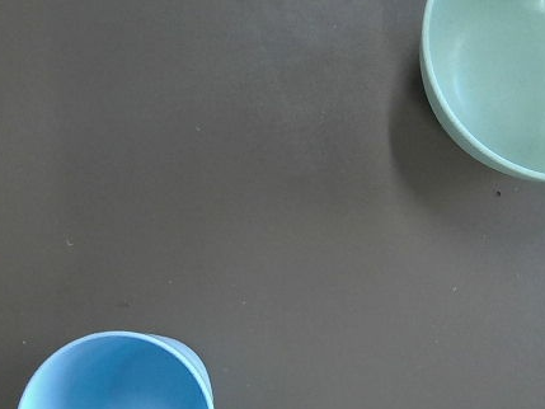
How far into the scene is the spot at <78, 203>, counting from the camera? I need it in millimetres. A rough figure will do. Number only.
=> 319
Distance of the spot at <299, 240> from the lens? I need it in millimetres. A rough figure will do. Number only.
=> 317
What distance separates the spot at <499, 402> from the camera? I need it in millimetres. A rough figure will do. Number only.
=> 307
Tell me the distance between the spot at <83, 125> and the spot at <299, 240>. I need it in millimetres. A rough figure will do. Number only.
=> 133
Could you estimate how far the spot at <517, 156> is from the camera? I need it in millimetres. A rough figure will do. Number only.
=> 312
